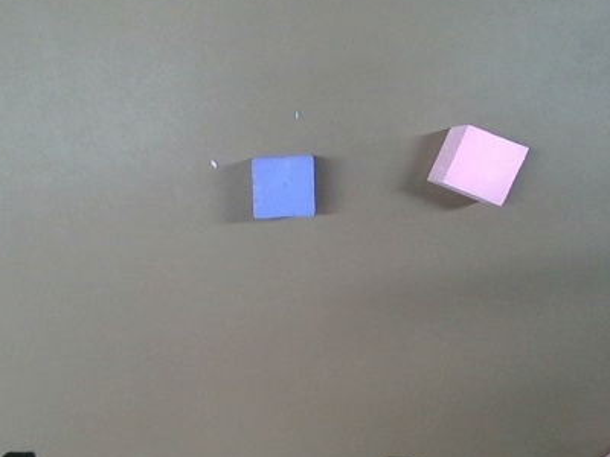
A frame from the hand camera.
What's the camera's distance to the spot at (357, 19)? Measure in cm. 62.2 cm
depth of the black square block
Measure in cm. I'd need a view that shows the black square block, and this one doesn't.
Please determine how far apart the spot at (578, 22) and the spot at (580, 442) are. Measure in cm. 45.2 cm
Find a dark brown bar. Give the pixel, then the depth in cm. I can't find the dark brown bar in this picture.
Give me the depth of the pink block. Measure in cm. 58.4 cm
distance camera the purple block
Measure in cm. 56.8 cm
